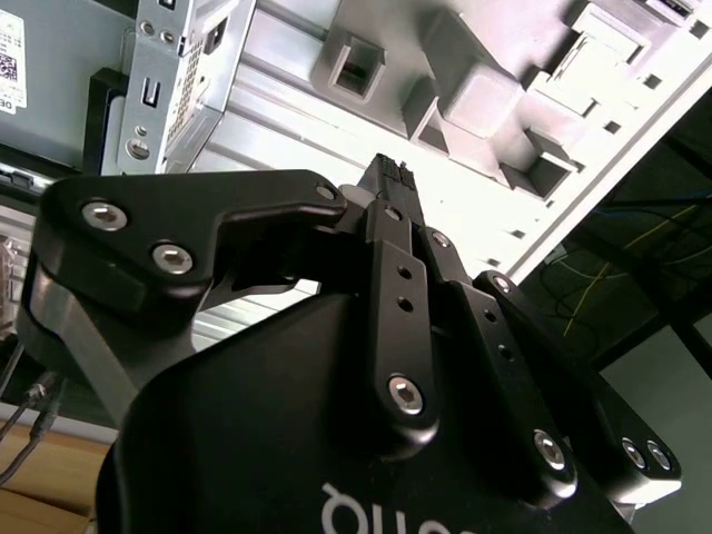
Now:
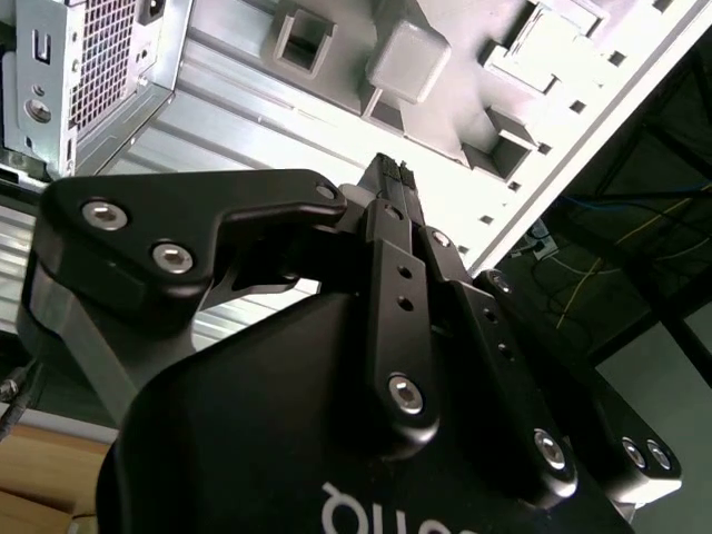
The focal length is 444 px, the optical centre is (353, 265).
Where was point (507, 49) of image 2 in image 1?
[550, 75]
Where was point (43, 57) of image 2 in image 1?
[151, 101]
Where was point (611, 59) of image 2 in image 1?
[646, 82]
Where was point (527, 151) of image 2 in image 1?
[567, 173]
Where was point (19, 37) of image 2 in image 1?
[131, 83]
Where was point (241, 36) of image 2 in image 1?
[294, 61]
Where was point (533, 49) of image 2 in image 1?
[575, 75]
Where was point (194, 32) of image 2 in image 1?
[247, 57]
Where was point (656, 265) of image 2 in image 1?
[664, 269]
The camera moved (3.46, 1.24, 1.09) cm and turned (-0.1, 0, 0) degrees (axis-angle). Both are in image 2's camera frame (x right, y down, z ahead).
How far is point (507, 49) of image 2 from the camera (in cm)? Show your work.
Same point in image 1: (550, 75)
Lens distortion: small
With the camera's turn undone = (550, 75) rotated by (0.1, 0, 0) degrees = (550, 74)
Shift in x = 550 - 507 = 43 px
Pixels from centre = 550 - 353 = 197 px
Depth = (focal length × move right - pixels from centre × move ahead) / shift = (444 × 3.46 - 197 × 1.09) / 43 = (1536.24 - 214.73) / 43 = 1321.51 / 43 = 30.7 cm
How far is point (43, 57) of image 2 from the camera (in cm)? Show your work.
Same point in image 1: (151, 101)
Lens distortion: small
With the camera's turn undone = (151, 101) rotated by (0.1, 0, 0) degrees = (151, 100)
Shift in x = 151 - 43 = 108 px
Pixels from centre = 151 - 353 = -202 px
Depth = (focal length × move right - pixels from centre × move ahead) / shift = (444 × 3.46 - (-202) × 1.09) / 108 = (1536.24 - (-220.18)) / 108 = 1756.42 / 108 = 16.3 cm
